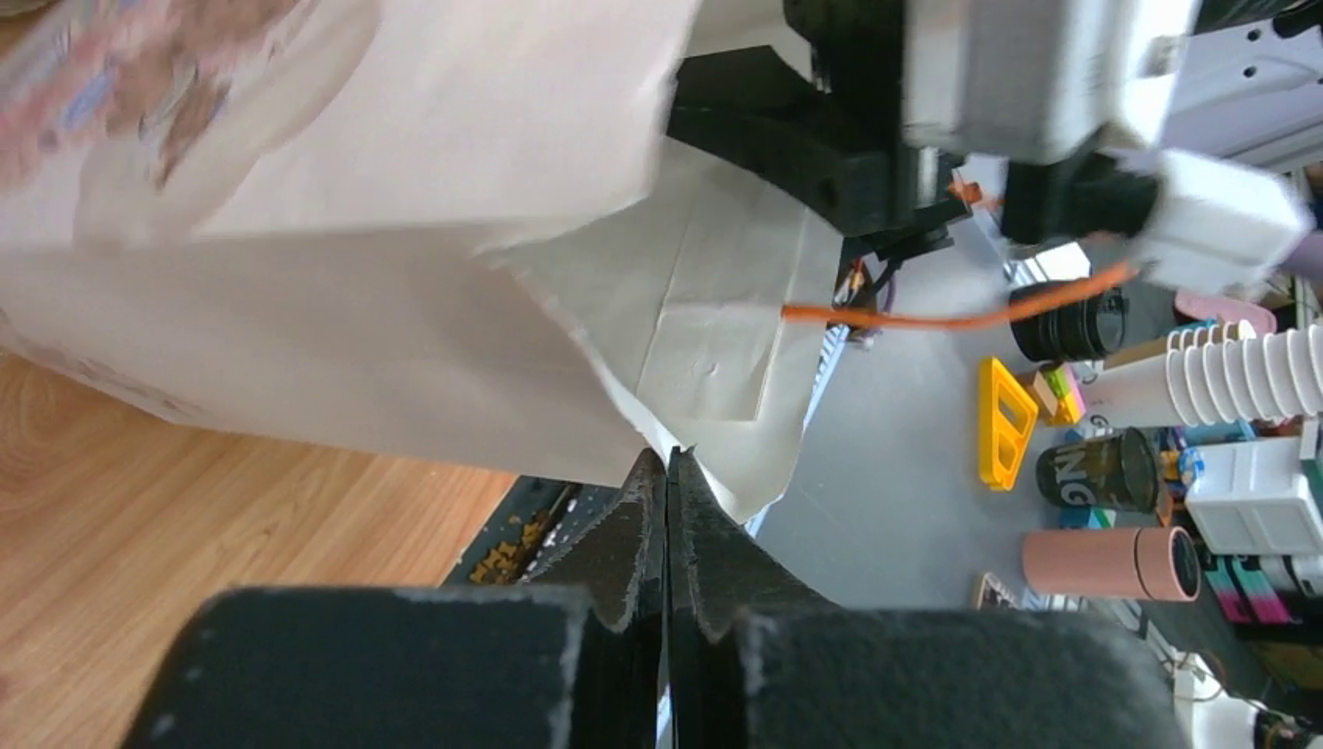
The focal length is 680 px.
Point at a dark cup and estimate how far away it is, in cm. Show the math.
Position in the image: (1095, 472)
Edge pixels: (1098, 437), (1098, 506)
Span in the image = 506 - 437 = 69 px
Actual span ~ 7.1 cm
Depth = focal length * actual span / span in the image = 680 * 7.1 / 69 = 70.0 cm
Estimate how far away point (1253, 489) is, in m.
3.02
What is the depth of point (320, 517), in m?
0.31
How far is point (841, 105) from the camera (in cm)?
17.5
